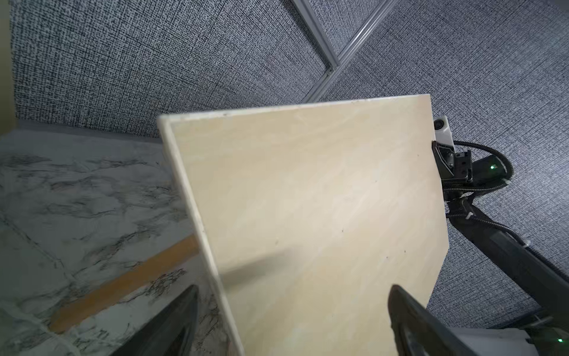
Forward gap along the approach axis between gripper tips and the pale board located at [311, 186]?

Roughly 6 cm.

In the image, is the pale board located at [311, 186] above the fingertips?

Yes.

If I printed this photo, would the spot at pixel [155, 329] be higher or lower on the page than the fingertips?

The spot at pixel [155, 329] is lower in the photo.

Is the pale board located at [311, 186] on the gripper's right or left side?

For the pale board located at [311, 186], it's right.

